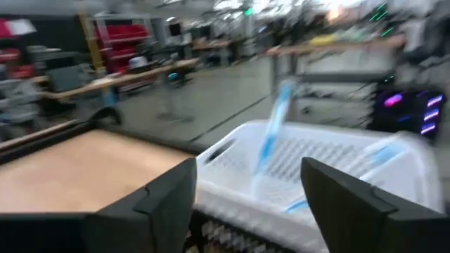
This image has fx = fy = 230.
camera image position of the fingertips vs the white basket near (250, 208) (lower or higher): higher
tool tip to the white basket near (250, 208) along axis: 2 in
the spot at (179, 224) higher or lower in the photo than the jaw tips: lower
